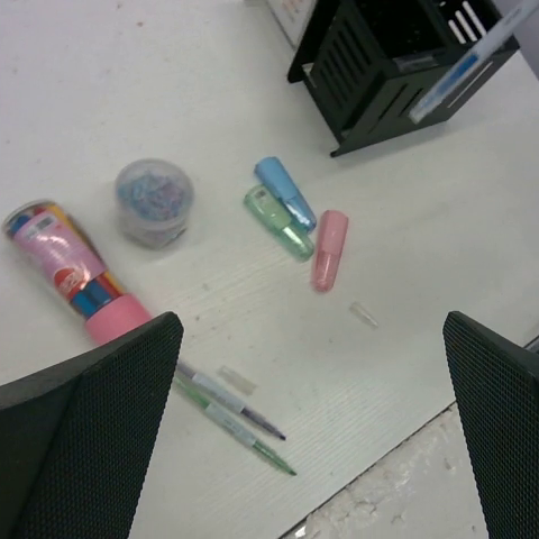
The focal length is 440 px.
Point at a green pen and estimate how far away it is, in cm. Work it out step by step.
Pixel: (261, 202)
Opposite edges: (249, 190), (311, 255)
Size in pixels = √((311 - 249)² + (255 - 190)²) = 90 px
True size ≈ 8.5 cm
Distance = focal length · true size / size in pixels = 440 · 8.5 / 90 = 41.6 cm
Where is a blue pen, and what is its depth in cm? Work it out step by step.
Pixel: (271, 171)
Opposite edges: (262, 159), (310, 231)
Size in pixels = √((310 - 262)² + (231 - 159)²) = 87 px
True size ≈ 8.5 cm
Distance = focal length · true size / size in pixels = 440 · 8.5 / 87 = 43.0 cm
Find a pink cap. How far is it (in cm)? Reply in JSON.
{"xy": [332, 221], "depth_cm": 44.0}
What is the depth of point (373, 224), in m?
0.472
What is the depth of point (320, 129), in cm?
48.6
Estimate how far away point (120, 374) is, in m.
0.108
